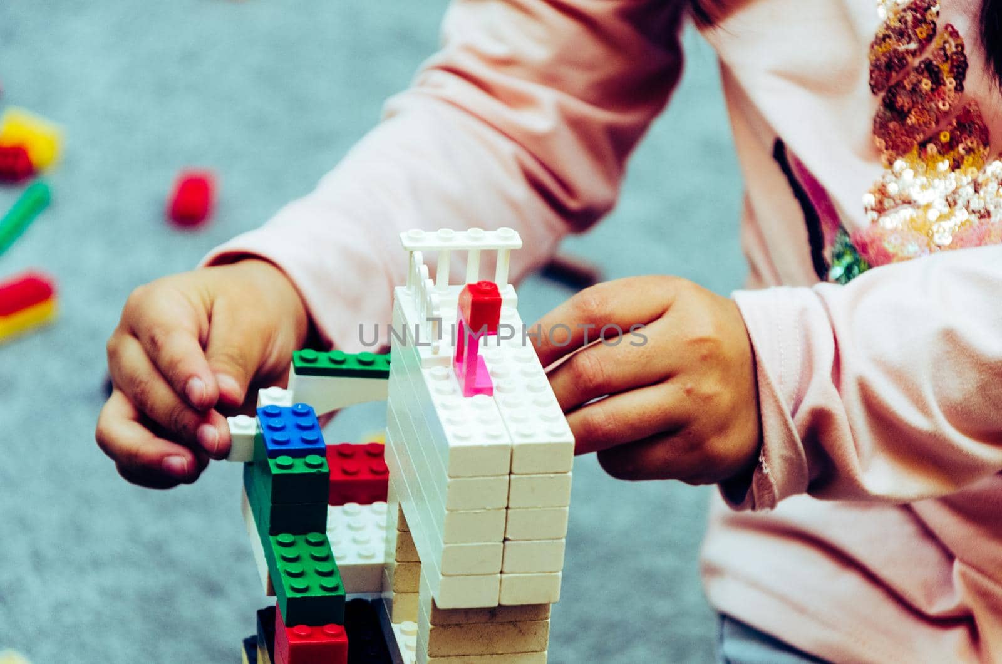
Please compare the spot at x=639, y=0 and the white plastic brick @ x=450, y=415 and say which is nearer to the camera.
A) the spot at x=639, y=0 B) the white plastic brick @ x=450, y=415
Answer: B)
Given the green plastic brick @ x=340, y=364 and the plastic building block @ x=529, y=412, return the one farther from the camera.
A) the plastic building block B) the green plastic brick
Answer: B)
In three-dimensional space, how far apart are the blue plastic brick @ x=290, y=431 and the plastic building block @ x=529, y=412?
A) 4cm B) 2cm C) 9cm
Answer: C)
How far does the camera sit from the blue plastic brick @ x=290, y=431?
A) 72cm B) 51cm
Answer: B)
